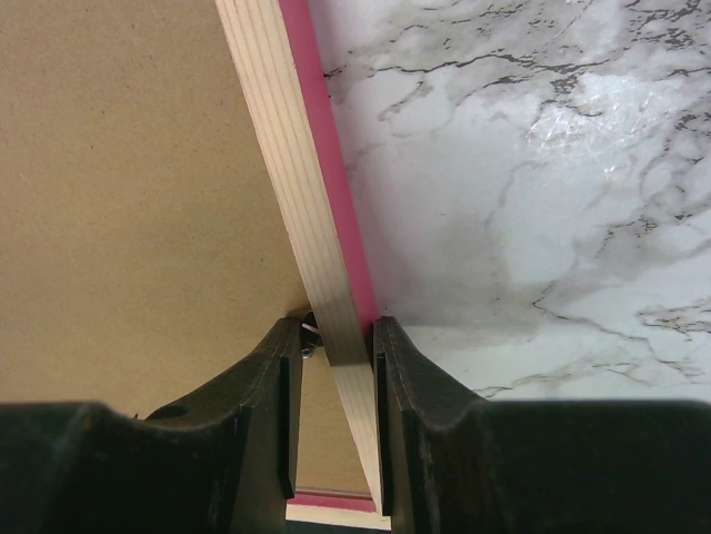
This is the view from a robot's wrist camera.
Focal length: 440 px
Operator: what is distance of the spot at pixel (173, 310) to the camera
In metres, please. Format: JSON
Robot: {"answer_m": 0.169}
Operator: Tell me how far into the scene the spot at pixel (422, 83) sits, measured from the camera. In metres, please. Format: JSON
Robot: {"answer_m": 0.111}
Operator: Looking at this photo, is the spot at pixel (22, 373) or the spot at pixel (531, 290) farther from where the picture was taken? Format: JSON
Robot: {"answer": "spot at pixel (22, 373)"}
Operator: Compute the depth of the spot at pixel (558, 376) in camera coordinates. In metres, please. Format: JSON
Robot: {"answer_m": 0.155}
Operator: Tell me the distance between the camera and the spot at pixel (58, 148). In metres, please. Format: JSON
Robot: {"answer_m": 0.141}
Operator: The spot at pixel (603, 363) is how far from the camera in metres? Format: JSON
Robot: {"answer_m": 0.148}
